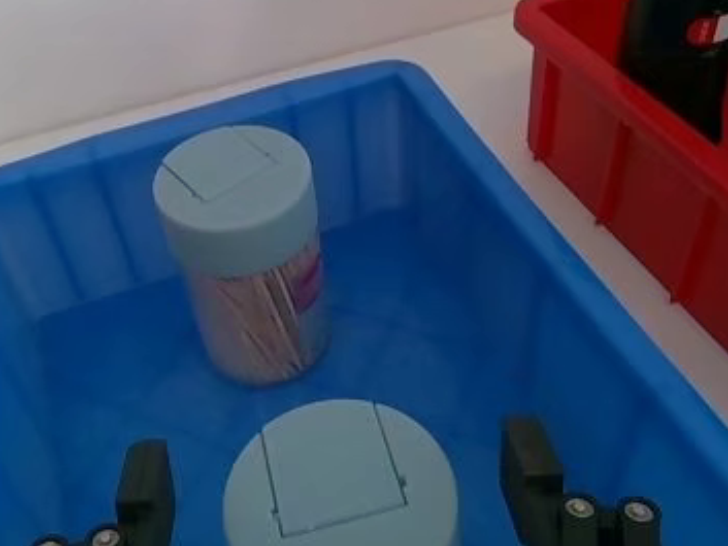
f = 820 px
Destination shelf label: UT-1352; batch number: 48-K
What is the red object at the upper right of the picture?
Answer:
A red plastic bin
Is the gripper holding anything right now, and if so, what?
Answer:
Nothing, the jaws are open
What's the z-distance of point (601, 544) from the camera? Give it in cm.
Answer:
16.4 centimetres
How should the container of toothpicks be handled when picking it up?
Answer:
Grip it gently around its sides and keep it upright so the toothpicks don't spill.
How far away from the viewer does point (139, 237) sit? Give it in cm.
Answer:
29.9 centimetres
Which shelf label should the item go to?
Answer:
UT-1352
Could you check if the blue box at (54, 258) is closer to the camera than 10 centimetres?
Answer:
No
